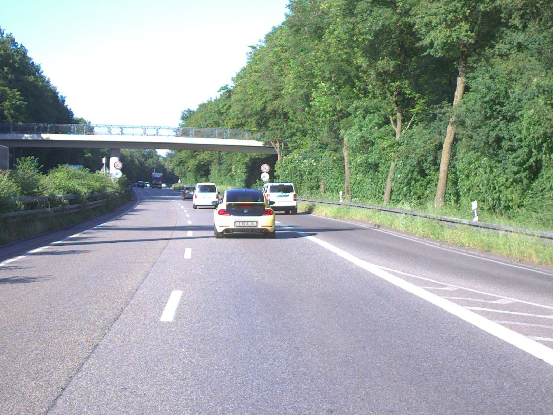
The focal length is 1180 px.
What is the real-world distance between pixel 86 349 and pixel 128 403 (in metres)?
2.82

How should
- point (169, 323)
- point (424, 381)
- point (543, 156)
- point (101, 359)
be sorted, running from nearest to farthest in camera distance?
point (424, 381) < point (101, 359) < point (169, 323) < point (543, 156)

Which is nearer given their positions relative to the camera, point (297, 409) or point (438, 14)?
point (297, 409)

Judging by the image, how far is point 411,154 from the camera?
182ft

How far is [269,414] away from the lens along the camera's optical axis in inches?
316

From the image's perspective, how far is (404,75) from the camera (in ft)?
199

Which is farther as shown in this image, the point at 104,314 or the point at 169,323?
the point at 104,314

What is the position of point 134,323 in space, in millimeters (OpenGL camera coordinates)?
(-1566, -1269, -13096)

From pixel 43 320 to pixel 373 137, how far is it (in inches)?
1989

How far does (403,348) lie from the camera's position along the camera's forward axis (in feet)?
37.4

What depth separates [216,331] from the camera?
40.9 ft

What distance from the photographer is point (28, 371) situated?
31.7 feet

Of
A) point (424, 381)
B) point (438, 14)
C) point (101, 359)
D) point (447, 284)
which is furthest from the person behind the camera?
point (438, 14)

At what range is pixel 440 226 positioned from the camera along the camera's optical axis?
3594 centimetres

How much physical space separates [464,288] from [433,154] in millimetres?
34449

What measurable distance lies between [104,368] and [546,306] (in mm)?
8027

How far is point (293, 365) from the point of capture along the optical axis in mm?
10096

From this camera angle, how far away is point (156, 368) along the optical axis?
9879 mm

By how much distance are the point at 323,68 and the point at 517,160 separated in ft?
113

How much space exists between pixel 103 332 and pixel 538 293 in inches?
342

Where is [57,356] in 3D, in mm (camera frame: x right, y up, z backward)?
(-1936, -1309, -10494)

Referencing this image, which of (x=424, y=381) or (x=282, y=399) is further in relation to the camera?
(x=424, y=381)

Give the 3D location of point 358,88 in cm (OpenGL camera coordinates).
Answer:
(472, 681, -6789)
